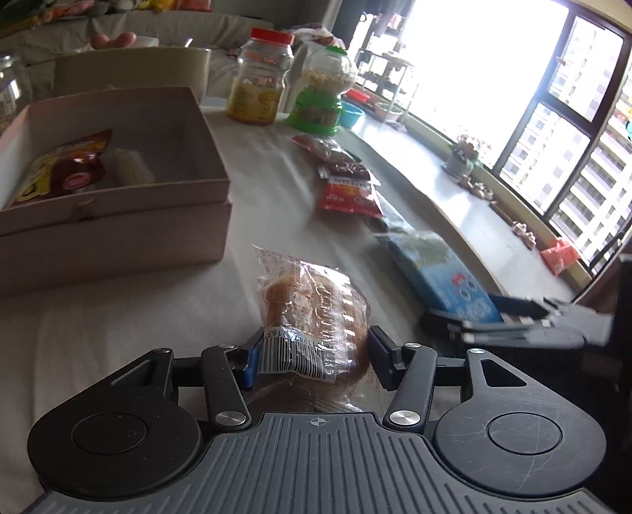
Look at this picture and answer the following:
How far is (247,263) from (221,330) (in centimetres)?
5.9

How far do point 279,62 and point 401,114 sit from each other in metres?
3.23

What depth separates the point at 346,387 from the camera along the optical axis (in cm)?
12.0

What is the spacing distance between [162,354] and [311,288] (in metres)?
0.08

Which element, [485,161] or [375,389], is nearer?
[375,389]

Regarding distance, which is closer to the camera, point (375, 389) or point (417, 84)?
point (375, 389)

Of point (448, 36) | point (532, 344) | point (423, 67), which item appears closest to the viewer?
point (532, 344)

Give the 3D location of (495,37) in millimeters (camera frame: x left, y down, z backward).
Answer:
(-1733, -2155, -1819)

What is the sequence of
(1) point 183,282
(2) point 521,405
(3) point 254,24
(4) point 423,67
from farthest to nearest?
(4) point 423,67 → (3) point 254,24 → (1) point 183,282 → (2) point 521,405

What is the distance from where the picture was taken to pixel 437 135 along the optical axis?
2734 millimetres

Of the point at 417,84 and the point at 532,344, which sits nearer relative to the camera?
the point at 532,344

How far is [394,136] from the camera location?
276.0cm

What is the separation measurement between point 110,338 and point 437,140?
3233 mm

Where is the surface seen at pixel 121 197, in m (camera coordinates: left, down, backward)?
(0.104, -0.034, -0.130)

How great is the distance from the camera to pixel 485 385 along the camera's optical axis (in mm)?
67

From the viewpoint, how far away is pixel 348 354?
12.2cm

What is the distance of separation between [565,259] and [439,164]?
4.807 ft

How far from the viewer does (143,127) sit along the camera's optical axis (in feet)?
0.85

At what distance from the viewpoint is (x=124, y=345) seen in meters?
0.14

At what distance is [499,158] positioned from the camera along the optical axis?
228.8cm

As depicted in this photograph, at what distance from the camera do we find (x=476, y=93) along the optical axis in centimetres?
227.3

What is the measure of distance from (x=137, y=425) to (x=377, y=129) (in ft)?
10.21

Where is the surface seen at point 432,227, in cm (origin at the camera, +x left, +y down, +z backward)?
(-14.2, -4.0, -34.0)
